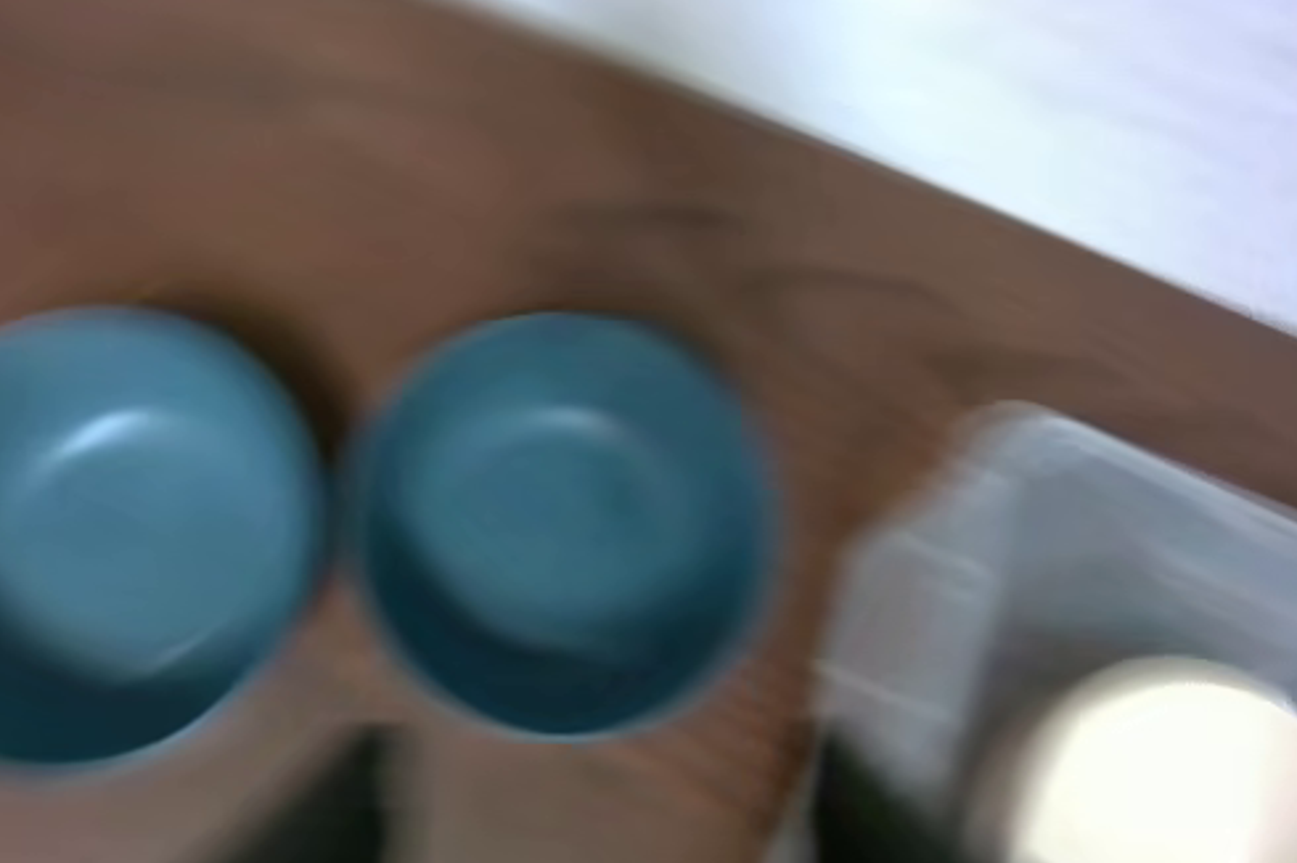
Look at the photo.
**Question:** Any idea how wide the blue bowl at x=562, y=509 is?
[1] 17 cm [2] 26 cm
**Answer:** [1]

